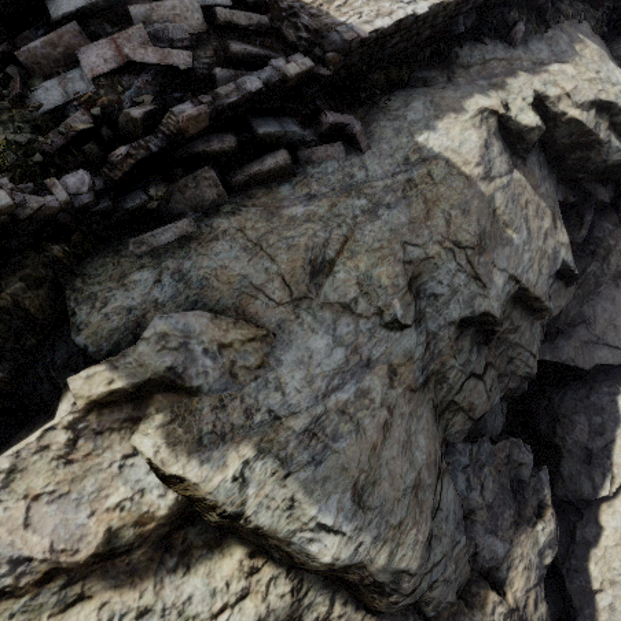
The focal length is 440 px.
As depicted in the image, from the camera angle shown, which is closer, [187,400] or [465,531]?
[187,400]

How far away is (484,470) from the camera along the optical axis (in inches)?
239

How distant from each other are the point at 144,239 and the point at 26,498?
222cm

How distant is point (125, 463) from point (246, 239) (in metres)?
2.22

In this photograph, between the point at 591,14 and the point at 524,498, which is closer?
the point at 524,498

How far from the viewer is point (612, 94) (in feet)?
24.5

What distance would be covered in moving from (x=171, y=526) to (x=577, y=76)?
30.6 ft

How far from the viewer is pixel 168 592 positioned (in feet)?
13.0

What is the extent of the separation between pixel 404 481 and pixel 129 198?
149 inches

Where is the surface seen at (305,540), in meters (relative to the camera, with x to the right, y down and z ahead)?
(-0.02, 1.92, 3.95)

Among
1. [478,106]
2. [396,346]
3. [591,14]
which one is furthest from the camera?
[591,14]

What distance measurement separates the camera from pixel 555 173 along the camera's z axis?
27.0 ft

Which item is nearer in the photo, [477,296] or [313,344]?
[313,344]

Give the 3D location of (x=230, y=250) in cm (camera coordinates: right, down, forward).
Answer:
(-79, -62, 444)

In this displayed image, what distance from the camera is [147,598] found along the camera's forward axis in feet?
12.8

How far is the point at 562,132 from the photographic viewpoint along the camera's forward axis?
290 inches

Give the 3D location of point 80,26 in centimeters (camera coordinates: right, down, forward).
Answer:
(-225, -281, 427)

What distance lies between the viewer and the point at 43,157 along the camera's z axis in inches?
155

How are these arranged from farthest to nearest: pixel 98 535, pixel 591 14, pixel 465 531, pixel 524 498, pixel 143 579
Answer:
pixel 591 14
pixel 524 498
pixel 465 531
pixel 143 579
pixel 98 535

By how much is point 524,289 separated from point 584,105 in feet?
13.0

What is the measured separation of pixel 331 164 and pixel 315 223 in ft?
3.09

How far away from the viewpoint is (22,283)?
3.78m

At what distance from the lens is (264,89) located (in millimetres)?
4485
